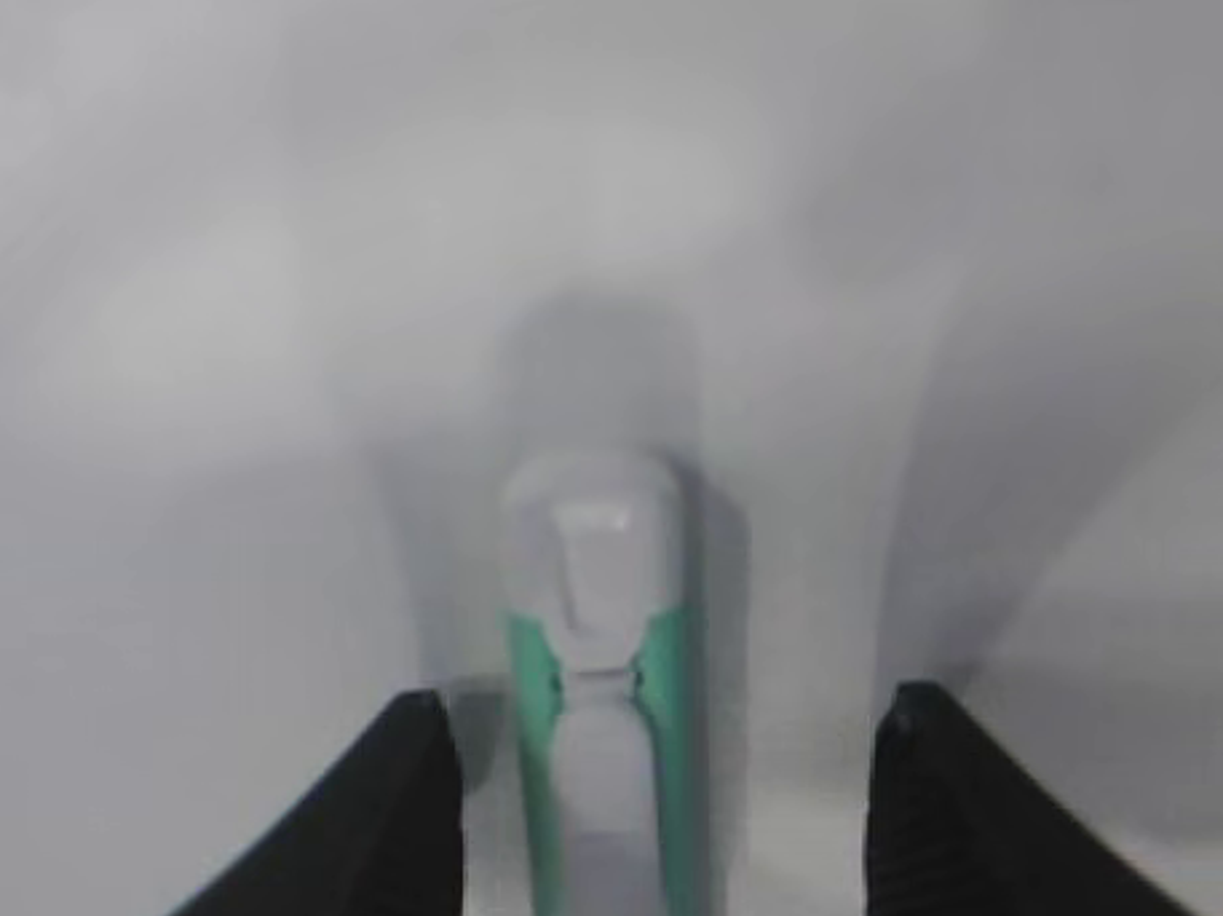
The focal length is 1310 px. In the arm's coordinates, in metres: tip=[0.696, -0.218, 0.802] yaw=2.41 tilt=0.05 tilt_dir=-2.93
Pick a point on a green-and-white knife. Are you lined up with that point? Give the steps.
Green-and-white knife: at (606, 772)
Where the gripper would land: (658, 725)
Offset right in the picture ≈ -0.005 m
Offset up in the picture ≈ 0.001 m
Picture right, in the arm's axes = (cos(yaw), sin(yaw)) = (cos(2.41), sin(2.41)) = (-0.744, 0.668)
Picture up, in the arm's axes = (-sin(yaw), cos(yaw)) = (-0.668, -0.744)
Move = offset right * picture right + offset up * picture up = -0.005 * (-0.744, 0.668) + 0.001 * (-0.668, -0.744) = (0.003, -0.004) m
Goal = tip + move = (0.696, -0.218) + (0.003, -0.004) = (0.699, -0.222) m
Length of the move = sqrt(0.003^2 + (-0.004)^2) = 0.005 m
Lined up (within 0.02 m)? 0.005 < 0.02, so yes
